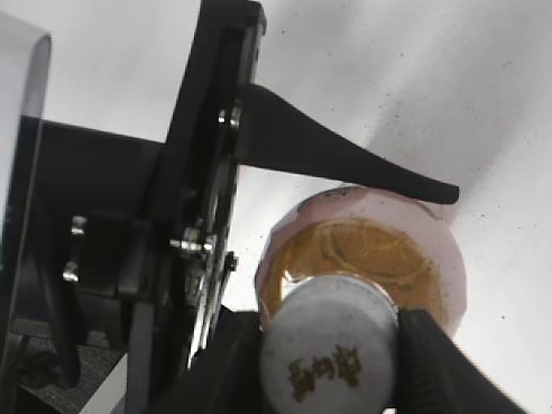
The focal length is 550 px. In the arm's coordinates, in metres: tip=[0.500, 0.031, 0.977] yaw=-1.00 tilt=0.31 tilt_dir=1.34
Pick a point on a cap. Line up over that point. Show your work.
Cap: pixel (328, 369)
Going straight down, the gripper lands at: (331, 352)
Gap right in the image ≈ 0.003 m
Gap up in the image ≈ 0.003 m
Image right, in the arm's axes = (cos(yaw), sin(yaw)) = (cos(-1.00), sin(-1.00)) = (0.540, -0.841)
Image up, in the arm's axes = (-sin(yaw), cos(yaw)) = (0.841, 0.540)
Move = gap right · image right + gap up · image up = 0.003 · (0.540, -0.841) + 0.003 · (0.841, 0.540) = (0.004, -0.001) m
New position = tip + move = (0.500, 0.031) + (0.004, -0.001) = (0.504, 0.030) m
Distance to move = √(0.004² + (-0.001)²) = 0.004 m
Already lined up (within 0.02 m)? 0.004 < 0.02, so yes
